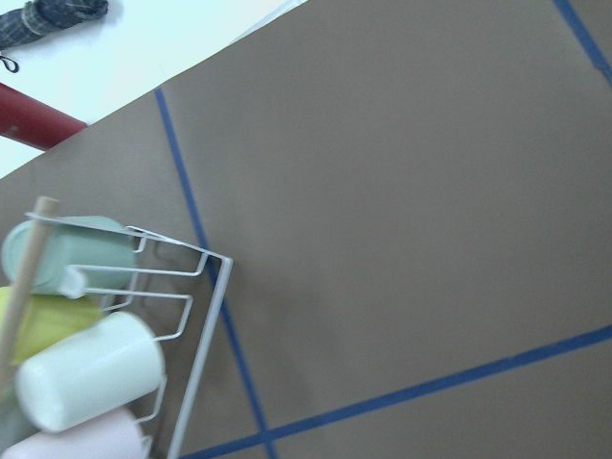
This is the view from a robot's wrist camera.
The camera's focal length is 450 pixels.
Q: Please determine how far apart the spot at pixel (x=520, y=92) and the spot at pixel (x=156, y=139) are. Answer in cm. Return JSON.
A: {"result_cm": 38.7}
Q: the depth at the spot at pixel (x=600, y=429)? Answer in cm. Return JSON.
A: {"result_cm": 35.0}
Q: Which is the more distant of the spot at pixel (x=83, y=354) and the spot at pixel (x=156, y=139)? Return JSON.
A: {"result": "spot at pixel (x=156, y=139)"}
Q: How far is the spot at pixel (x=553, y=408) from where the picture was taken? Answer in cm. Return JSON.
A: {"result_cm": 36.2}
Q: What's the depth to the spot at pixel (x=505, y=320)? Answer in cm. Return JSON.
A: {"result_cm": 38.2}
